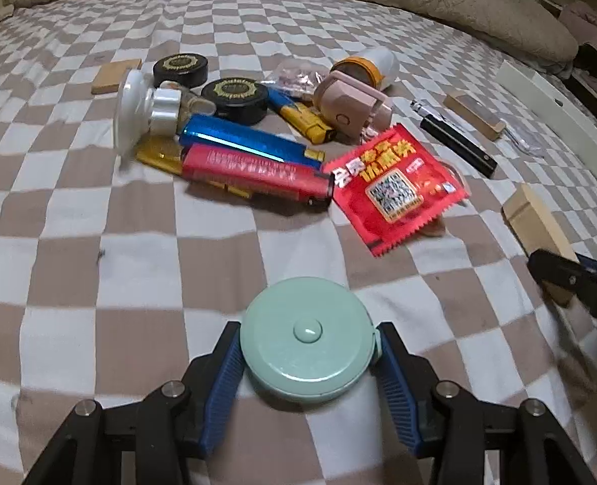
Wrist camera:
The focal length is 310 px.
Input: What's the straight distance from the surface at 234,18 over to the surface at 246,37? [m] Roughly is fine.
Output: Approximately 0.08 m
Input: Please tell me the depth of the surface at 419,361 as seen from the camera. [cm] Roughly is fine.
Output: Approximately 9 cm
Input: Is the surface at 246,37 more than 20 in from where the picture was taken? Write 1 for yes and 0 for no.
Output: 0
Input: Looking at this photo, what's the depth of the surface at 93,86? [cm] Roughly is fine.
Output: Approximately 20 cm
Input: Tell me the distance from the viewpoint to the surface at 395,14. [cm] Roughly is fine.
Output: Approximately 59 cm
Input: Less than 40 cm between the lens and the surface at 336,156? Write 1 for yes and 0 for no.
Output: 1
